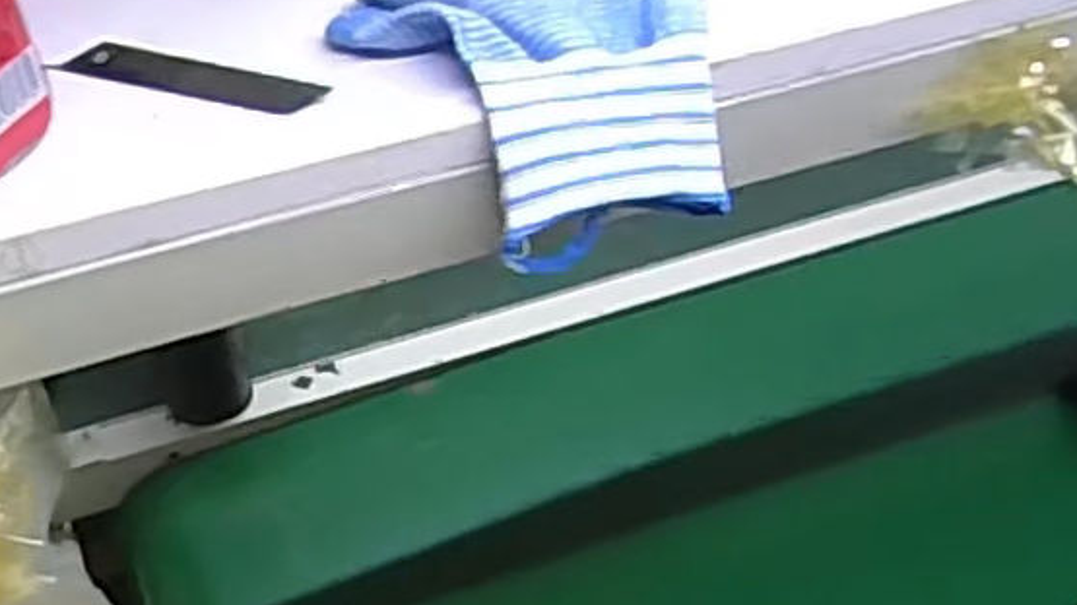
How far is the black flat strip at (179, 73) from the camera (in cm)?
42.2
